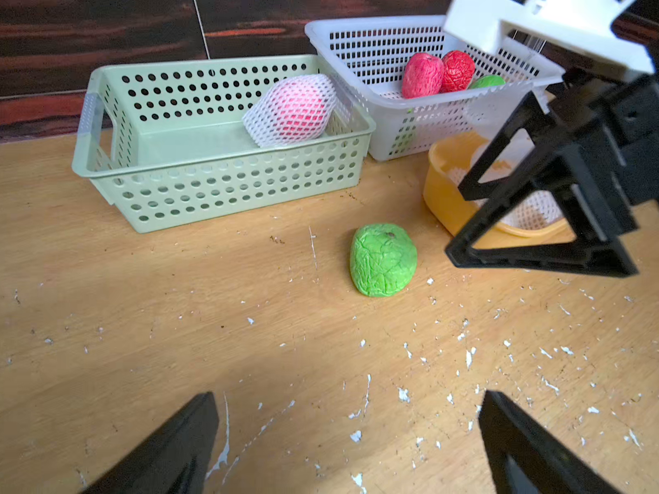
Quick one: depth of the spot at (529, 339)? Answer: about 26.9 cm
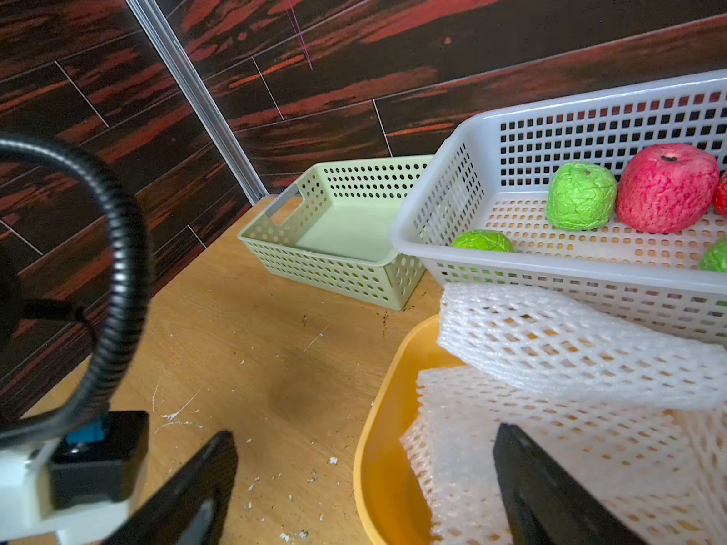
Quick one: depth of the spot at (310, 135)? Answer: about 61.1 cm
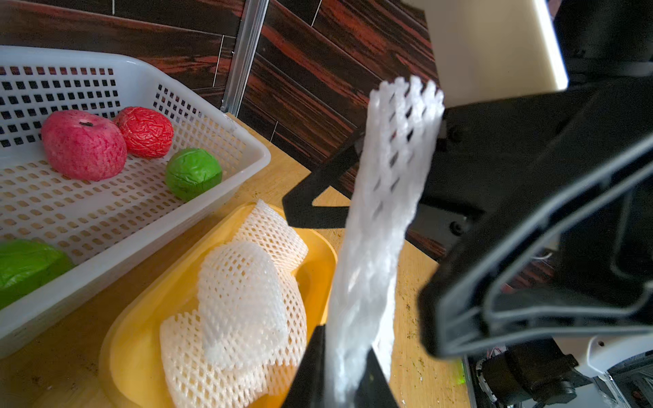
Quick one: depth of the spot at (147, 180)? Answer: about 33.3 cm
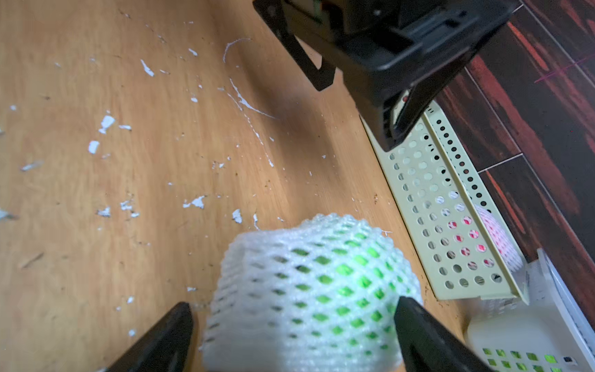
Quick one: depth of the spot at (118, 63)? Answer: about 13.4 cm
